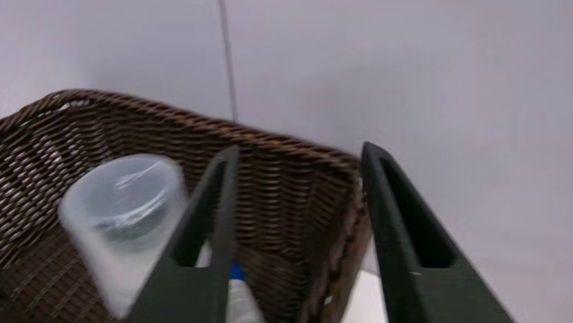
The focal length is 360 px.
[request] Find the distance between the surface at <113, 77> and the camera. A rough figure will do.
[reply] Depth: 33 centimetres.
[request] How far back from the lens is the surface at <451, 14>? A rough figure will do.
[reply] 18 centimetres from the camera.
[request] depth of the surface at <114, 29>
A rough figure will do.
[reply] Somewhere near 30 centimetres.
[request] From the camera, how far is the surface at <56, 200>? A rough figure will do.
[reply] I'd say 34 centimetres.
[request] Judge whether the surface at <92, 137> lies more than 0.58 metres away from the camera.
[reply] Nope.
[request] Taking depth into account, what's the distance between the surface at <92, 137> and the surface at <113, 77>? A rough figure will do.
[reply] 6 centimetres or so.
